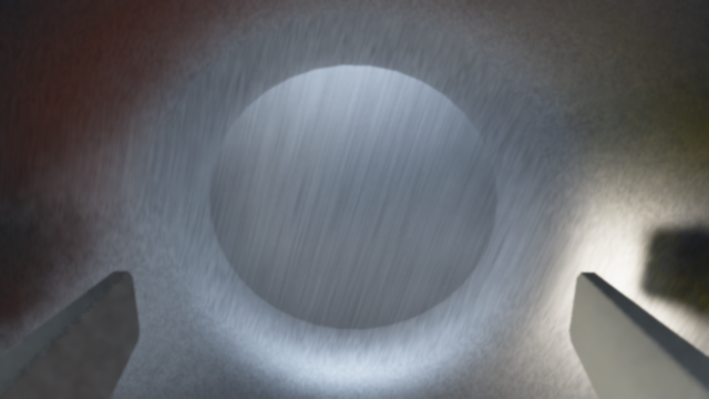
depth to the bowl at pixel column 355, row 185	158 millimetres.
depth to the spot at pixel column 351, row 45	143 millimetres.
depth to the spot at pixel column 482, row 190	158 millimetres.
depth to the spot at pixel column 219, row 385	172 millimetres.
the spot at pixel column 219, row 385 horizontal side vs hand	Left.
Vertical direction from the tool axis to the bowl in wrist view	Up.
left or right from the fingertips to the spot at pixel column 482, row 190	Right.
